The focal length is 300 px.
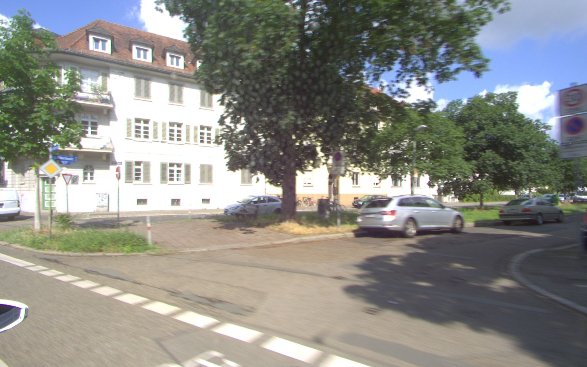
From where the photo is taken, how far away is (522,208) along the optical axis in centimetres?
1554

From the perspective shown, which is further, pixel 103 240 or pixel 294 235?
pixel 294 235

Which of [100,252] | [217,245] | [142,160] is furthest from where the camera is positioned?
[142,160]

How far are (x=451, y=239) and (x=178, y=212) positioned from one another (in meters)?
18.8

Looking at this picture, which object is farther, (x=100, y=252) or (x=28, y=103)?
(x=28, y=103)

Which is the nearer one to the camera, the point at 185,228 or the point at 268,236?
the point at 268,236

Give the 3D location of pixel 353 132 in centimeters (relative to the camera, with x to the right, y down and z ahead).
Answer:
(267, -246, 1349)

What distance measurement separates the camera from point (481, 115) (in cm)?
2251

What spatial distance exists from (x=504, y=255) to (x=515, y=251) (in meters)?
0.83

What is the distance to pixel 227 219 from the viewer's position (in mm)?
15427

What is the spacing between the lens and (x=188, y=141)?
26.0m

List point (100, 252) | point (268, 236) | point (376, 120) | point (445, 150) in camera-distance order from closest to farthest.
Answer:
point (100, 252) → point (268, 236) → point (376, 120) → point (445, 150)

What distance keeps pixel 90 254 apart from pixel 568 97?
1204 cm

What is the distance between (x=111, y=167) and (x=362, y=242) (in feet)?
70.2

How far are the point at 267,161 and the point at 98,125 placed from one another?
17.9 m

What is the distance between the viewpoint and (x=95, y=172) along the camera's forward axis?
22832 millimetres

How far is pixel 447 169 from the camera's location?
56.3 feet

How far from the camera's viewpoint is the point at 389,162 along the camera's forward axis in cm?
2094

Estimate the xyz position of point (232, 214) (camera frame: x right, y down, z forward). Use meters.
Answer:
(-3.82, 1.50, 18.56)

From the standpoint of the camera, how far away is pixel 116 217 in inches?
768

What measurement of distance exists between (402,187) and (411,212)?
32.0 meters

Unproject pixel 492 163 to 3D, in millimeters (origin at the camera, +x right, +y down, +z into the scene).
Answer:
(13922, -1718, 21036)

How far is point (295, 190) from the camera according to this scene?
12.6 m
